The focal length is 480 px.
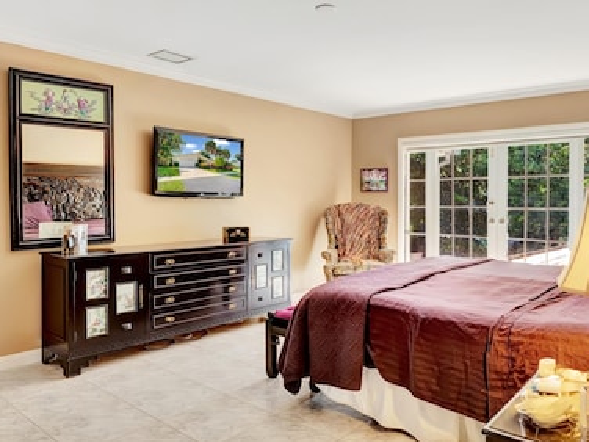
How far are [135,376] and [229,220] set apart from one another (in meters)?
2.03

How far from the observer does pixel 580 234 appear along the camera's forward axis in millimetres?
1291

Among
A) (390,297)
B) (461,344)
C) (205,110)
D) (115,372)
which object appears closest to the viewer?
(461,344)

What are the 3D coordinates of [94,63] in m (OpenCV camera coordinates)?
(-1.62, -1.30, 4.24)

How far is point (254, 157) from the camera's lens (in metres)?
5.43

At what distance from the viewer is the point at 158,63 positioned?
14.7ft

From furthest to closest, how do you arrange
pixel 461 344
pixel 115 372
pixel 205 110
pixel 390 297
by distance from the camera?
pixel 205 110, pixel 115 372, pixel 390 297, pixel 461 344

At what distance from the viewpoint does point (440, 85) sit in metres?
4.86

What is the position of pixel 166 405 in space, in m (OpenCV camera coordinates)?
(-0.77, 1.14, 3.10)

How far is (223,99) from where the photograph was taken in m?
5.14

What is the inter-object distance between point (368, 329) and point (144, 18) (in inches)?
100

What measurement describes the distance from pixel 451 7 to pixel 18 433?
351 cm

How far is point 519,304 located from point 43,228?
3.47 metres

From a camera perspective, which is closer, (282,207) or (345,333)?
(345,333)

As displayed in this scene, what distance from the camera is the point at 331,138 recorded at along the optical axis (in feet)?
20.7

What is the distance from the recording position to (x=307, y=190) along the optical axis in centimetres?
602

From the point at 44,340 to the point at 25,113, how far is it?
173cm

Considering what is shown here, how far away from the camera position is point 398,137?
6107mm

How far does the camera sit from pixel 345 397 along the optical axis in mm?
2826

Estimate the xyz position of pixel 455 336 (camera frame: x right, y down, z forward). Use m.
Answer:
(0.78, 0.55, 2.24)

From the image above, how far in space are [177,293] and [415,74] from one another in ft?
9.63

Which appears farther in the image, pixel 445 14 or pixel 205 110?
pixel 205 110

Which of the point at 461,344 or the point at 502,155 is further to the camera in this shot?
the point at 502,155
